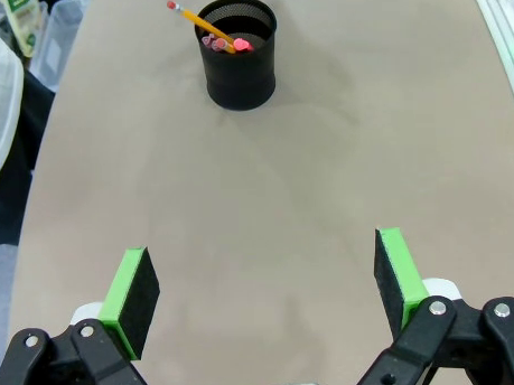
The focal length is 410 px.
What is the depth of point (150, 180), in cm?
42.5
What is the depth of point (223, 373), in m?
0.331
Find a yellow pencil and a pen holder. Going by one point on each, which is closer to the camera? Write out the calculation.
Yellow pencil: pixel (201, 24), depth: about 36.9 cm
Pen holder: pixel (240, 77), depth: about 40.9 cm
Compare the depths: 36.9 < 40.9
Closer to the camera: yellow pencil
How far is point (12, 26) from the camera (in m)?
1.527
